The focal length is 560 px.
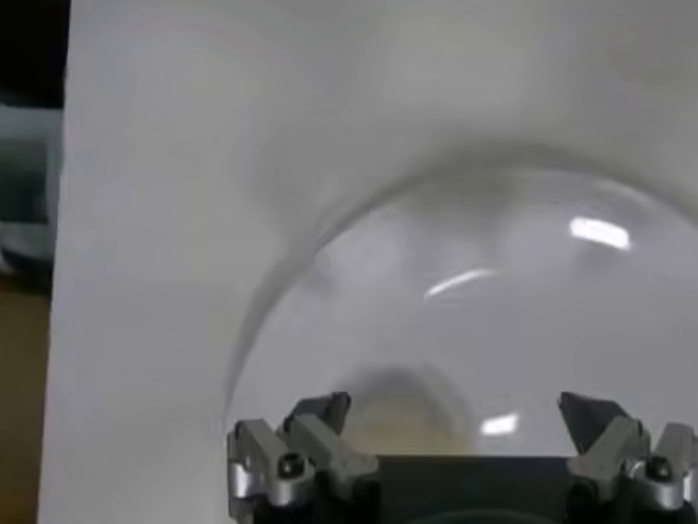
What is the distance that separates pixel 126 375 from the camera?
323 millimetres

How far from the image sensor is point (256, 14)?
1.098 ft

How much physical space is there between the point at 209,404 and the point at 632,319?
241 mm

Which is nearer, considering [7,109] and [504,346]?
[504,346]

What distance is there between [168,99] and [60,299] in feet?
0.415

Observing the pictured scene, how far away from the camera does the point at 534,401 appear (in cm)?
29.9

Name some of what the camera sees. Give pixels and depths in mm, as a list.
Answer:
- bun (405, 418): 304 mm

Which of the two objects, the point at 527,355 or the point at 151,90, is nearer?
the point at 527,355

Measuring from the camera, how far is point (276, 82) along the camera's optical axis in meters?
0.330

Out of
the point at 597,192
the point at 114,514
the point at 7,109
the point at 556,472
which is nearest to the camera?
the point at 556,472

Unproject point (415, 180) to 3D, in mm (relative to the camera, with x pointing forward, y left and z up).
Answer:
(319, -39, 47)

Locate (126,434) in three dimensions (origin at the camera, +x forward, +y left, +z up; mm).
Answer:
(320, 119, -94)

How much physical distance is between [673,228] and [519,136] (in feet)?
0.330

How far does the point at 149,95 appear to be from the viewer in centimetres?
33.6

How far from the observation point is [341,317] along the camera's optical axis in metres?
0.303

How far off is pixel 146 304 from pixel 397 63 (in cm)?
19.7

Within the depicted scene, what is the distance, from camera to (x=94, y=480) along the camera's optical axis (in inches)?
12.57

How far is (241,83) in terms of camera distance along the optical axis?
1.088 ft
